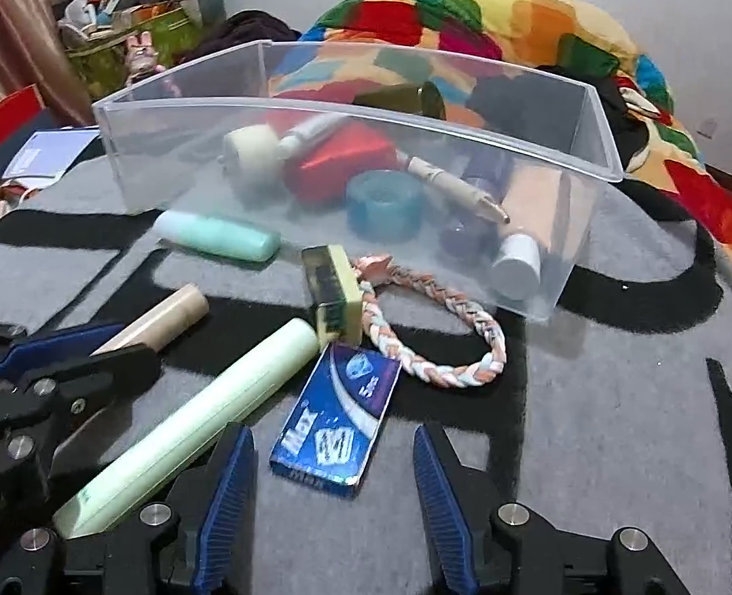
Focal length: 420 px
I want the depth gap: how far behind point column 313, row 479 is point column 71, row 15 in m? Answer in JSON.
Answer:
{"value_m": 1.139}
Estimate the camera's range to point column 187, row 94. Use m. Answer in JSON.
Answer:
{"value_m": 0.244}
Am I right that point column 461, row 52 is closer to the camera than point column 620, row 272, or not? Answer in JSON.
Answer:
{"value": false}
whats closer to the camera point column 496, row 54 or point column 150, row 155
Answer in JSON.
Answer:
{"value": "point column 150, row 155"}
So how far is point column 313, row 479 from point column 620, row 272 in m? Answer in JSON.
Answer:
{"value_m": 0.185}
